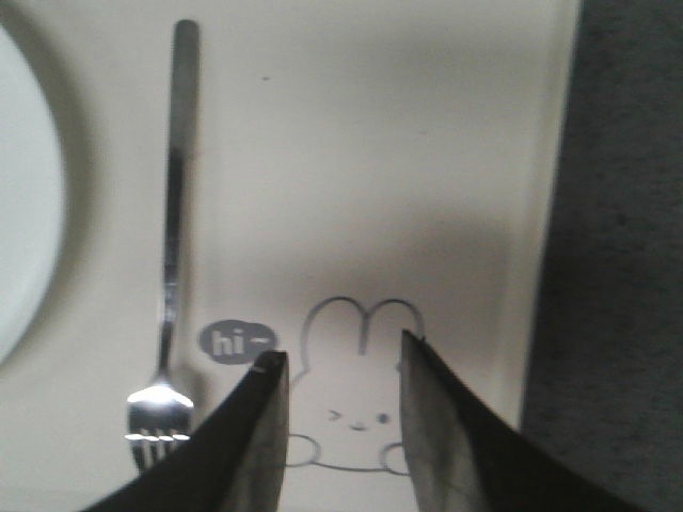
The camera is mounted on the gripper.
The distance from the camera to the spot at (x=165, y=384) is 21.1 cm.
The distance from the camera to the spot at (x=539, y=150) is 20.5 cm.
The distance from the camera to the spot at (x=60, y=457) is 21.3 cm.
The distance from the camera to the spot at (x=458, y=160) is 20.8 cm.
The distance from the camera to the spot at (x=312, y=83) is 20.6 cm.
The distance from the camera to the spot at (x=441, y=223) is 20.9 cm.
